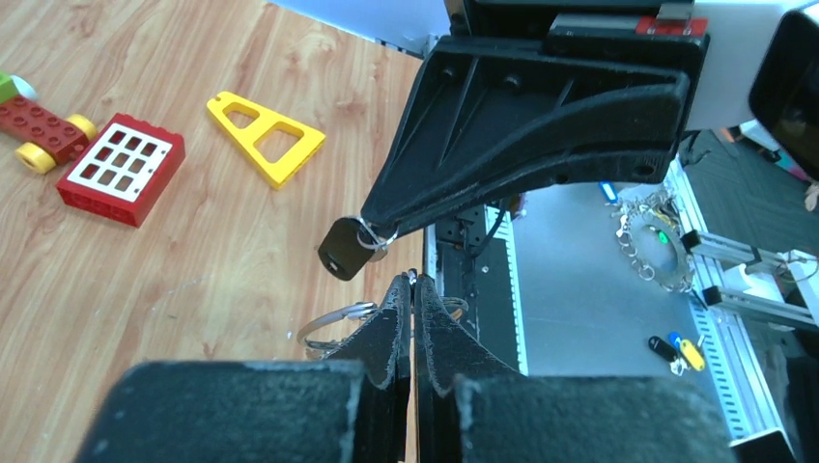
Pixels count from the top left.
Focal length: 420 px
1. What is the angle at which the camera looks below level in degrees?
54
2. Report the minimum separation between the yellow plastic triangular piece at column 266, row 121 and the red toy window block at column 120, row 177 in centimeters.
5.5
